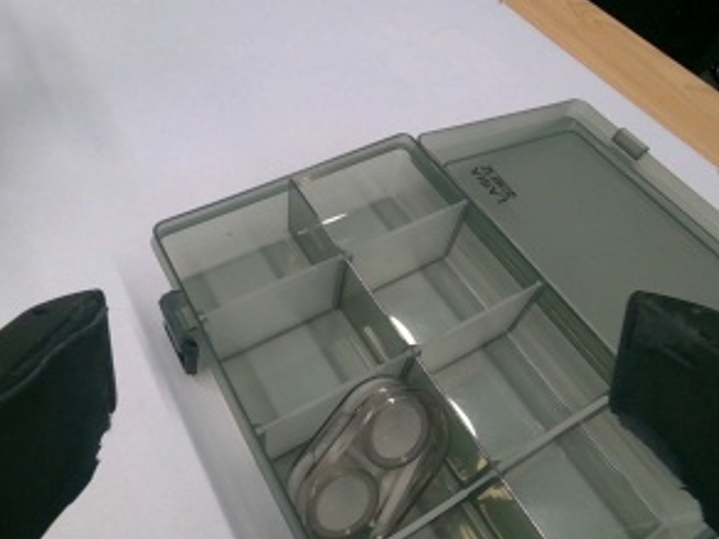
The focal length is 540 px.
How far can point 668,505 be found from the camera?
21.9cm

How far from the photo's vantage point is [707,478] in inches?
3.06

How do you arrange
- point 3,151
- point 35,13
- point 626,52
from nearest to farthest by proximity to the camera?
point 3,151 → point 35,13 → point 626,52

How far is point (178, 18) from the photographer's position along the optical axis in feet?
1.192

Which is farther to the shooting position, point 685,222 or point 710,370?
point 685,222

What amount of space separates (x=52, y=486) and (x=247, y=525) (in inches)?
5.58

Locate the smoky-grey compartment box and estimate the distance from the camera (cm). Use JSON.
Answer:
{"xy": [336, 276], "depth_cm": 22.4}

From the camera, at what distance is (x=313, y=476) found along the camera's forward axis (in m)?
0.175

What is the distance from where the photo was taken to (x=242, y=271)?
0.253 metres

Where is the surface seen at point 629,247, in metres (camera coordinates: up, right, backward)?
(0.011, 0.136, -0.284)

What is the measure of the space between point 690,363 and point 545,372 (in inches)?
6.78

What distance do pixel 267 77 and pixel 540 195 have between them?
7.15 inches

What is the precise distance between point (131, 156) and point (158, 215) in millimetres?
47

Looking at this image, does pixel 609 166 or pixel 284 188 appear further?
pixel 609 166

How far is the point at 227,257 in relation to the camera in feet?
0.833

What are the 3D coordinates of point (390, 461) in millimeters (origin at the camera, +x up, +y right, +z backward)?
(-65, 10, -182)

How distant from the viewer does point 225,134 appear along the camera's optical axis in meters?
0.307

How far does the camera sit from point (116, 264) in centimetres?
24.9
